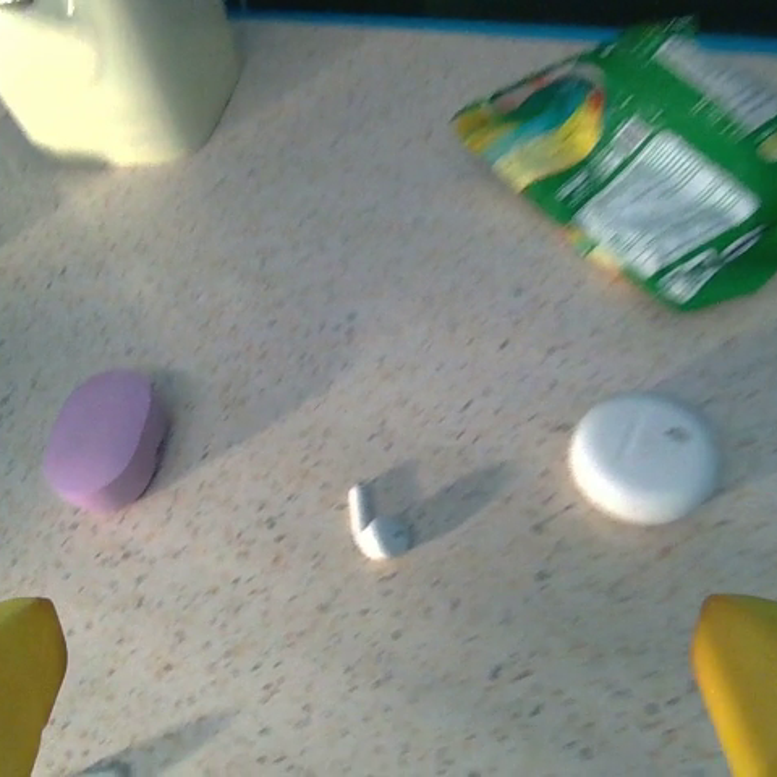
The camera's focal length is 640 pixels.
Q1. If you stood opposite the camera facing the lens, which side is the white round case near 643,458 on, left or right?
A1. left

Q2. Moving the white round case near 643,458 away from the photo's centre by pulling: which side is the puller on, left or right?
A2. right

